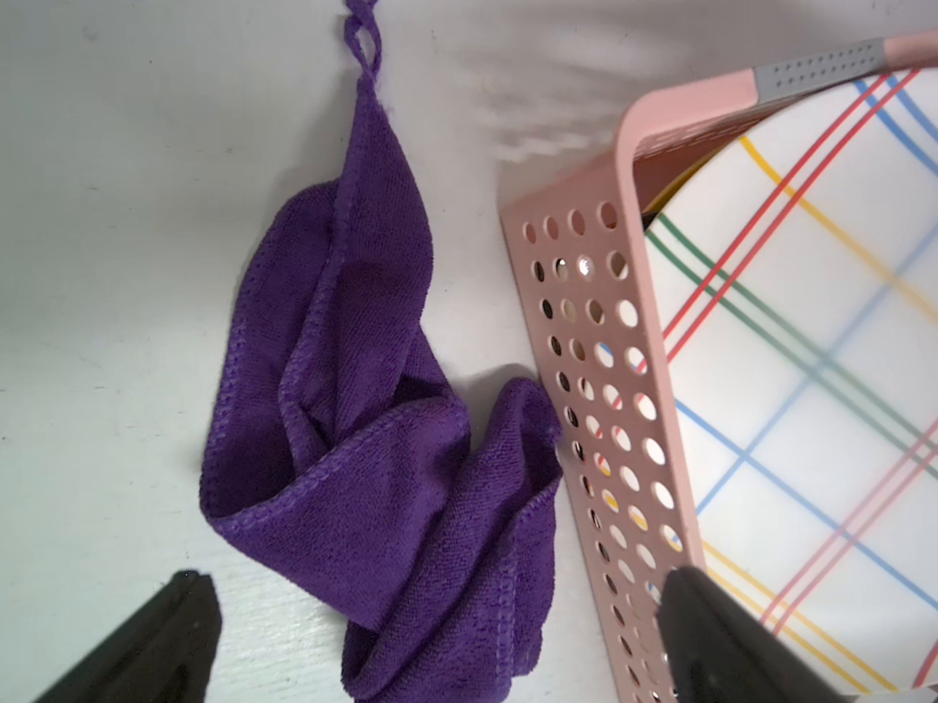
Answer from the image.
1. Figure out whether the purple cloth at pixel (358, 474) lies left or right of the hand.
left
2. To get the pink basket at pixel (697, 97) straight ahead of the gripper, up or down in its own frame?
up
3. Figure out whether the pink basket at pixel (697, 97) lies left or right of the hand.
right
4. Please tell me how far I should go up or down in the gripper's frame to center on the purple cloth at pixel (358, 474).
3.1 cm down
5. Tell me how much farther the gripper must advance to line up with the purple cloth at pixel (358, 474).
6.2 cm
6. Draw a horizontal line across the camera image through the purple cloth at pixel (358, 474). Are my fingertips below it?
yes
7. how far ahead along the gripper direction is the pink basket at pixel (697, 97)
10.0 cm
